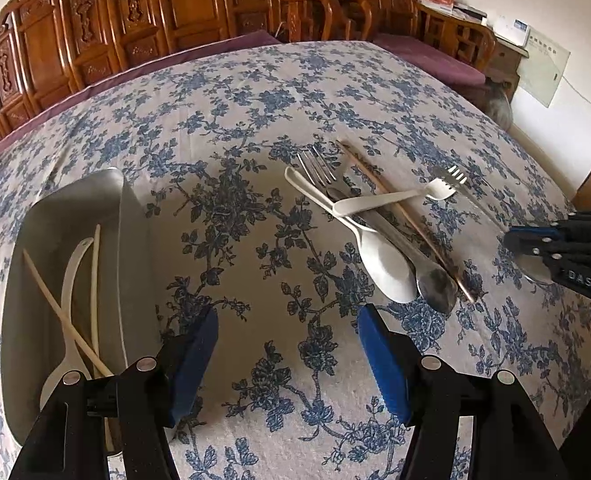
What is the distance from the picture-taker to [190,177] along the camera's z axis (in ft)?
0.830

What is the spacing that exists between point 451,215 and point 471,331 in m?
0.113

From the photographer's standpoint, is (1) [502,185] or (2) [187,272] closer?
(2) [187,272]

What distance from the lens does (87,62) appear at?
0.719 m

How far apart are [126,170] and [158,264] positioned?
0.144 metres

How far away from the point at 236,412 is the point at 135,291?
9.7 centimetres

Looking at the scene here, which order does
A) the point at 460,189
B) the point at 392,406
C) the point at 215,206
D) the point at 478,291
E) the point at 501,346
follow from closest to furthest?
the point at 392,406, the point at 501,346, the point at 478,291, the point at 215,206, the point at 460,189

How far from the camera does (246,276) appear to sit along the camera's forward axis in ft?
0.636

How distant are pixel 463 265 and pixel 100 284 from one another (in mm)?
303

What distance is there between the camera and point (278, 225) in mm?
220

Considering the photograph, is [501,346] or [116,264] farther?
[116,264]

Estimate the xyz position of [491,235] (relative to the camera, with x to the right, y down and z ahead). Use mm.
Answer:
(191, -4, 218)

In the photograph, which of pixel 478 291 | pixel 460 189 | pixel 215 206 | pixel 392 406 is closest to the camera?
pixel 392 406

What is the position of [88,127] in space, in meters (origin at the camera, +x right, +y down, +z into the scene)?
(-0.348, -0.190, 0.335)

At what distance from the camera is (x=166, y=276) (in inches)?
7.53

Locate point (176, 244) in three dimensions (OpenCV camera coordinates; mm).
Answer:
(-96, 3, 208)

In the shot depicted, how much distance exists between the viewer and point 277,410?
0.142 m

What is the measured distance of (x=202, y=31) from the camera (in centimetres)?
85.7

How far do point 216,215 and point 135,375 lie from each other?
17.2cm

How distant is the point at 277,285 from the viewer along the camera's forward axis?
0.190 metres

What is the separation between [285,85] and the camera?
37.0 centimetres

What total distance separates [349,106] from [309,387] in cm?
33.6

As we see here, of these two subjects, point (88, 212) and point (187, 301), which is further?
point (88, 212)
